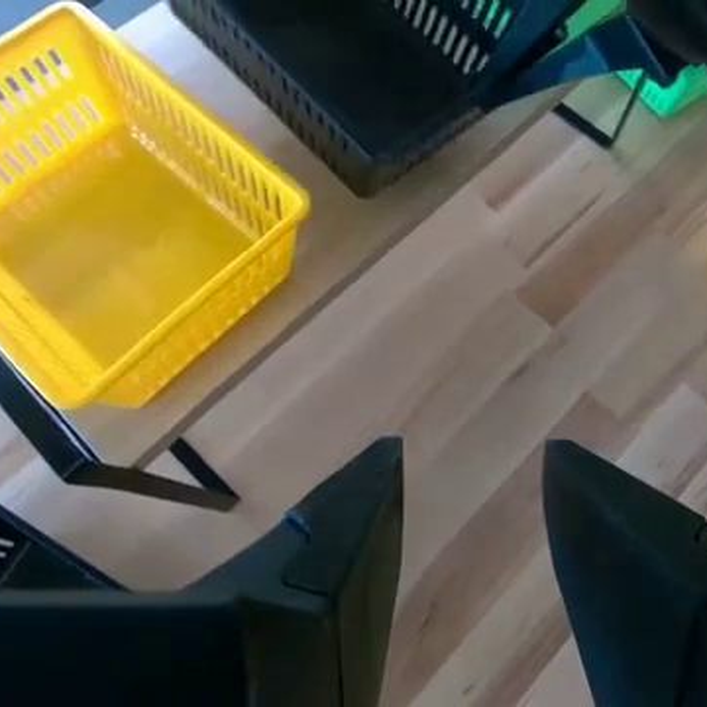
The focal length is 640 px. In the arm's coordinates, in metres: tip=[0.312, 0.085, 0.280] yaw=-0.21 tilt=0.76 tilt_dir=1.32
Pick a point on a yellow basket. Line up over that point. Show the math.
Yellow basket: at (89, 217)
Spot straight below the gripper: (427, 588)
Offset right in the image ≈ -0.166 m
Offset up in the image ≈ 0.156 m
Image right, in the arm's axes = (cos(yaw), sin(yaw)) = (cos(-0.21), sin(-0.21)) = (0.978, -0.208)
Image up, in the arm's axes = (-sin(yaw), cos(yaw)) = (0.208, 0.978)
Move = offset right · image right + offset up · image up = -0.166 · (0.978, -0.208) + 0.156 · (0.208, 0.978) = (-0.130, 0.187) m
Target = tip + move = (0.312, 0.085) + (-0.130, 0.187) = (0.182, 0.272) m
Distance to move = √((-0.130)² + 0.187²) = 0.228 m
Already lined up (within 0.02 m)? 0.228 ≥ 0.02, so no
